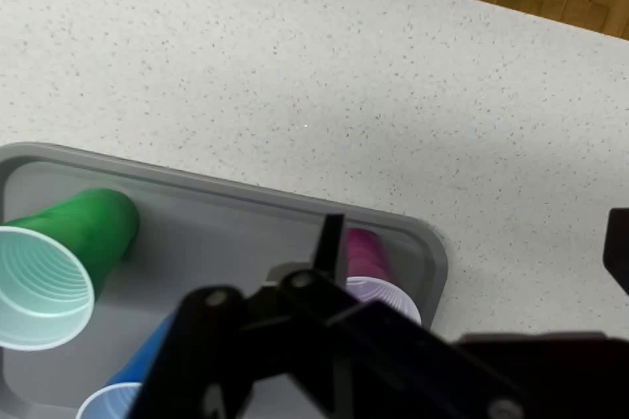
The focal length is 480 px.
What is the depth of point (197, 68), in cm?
39.2
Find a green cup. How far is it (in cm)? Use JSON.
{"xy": [39, 261], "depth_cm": 37.3}
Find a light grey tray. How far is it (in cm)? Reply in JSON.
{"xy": [224, 228], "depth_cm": 43.7}
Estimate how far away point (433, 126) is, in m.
0.42
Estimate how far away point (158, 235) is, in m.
0.43
